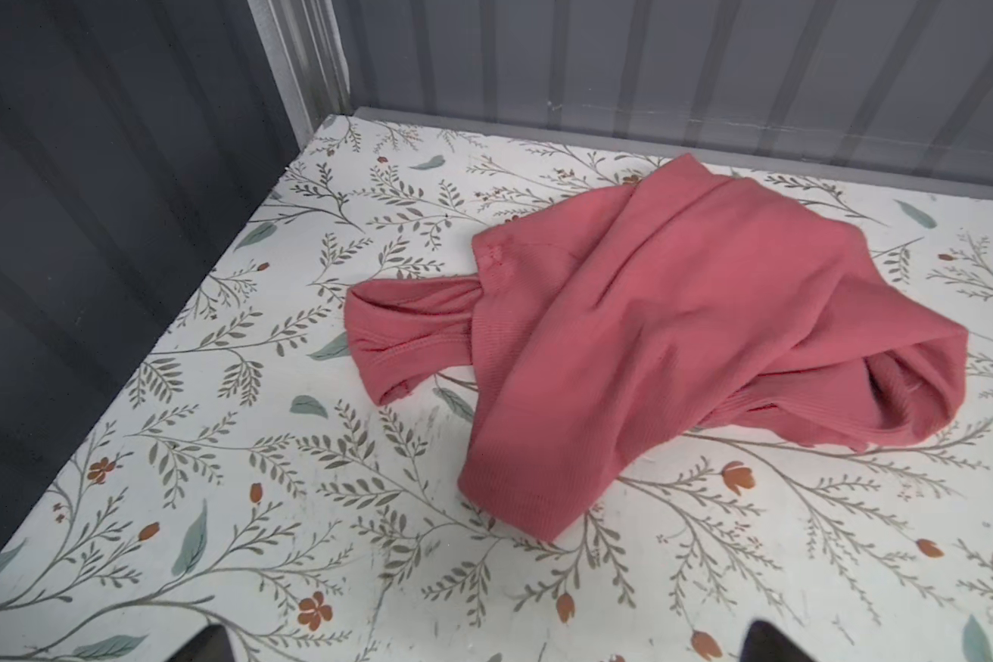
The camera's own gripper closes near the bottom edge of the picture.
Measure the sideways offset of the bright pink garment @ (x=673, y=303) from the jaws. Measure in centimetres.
About 9.5cm right.

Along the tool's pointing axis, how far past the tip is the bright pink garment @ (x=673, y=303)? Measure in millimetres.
172mm.

